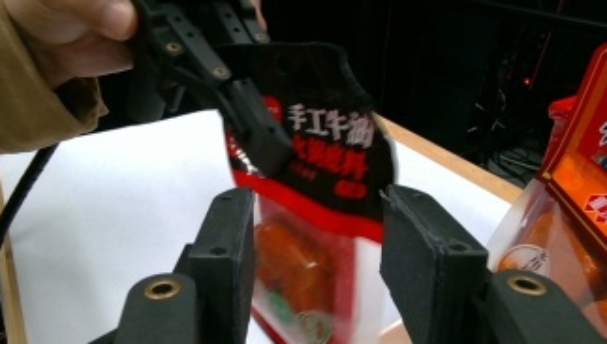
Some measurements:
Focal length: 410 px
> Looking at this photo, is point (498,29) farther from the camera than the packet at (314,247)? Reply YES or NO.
YES.
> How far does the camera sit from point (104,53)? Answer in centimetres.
25.4 cm.
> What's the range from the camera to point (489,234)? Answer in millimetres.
449 mm.
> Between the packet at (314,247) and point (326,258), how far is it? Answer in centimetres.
0.7 cm.
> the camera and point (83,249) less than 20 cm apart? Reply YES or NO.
NO.
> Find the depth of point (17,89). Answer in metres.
0.251 m.
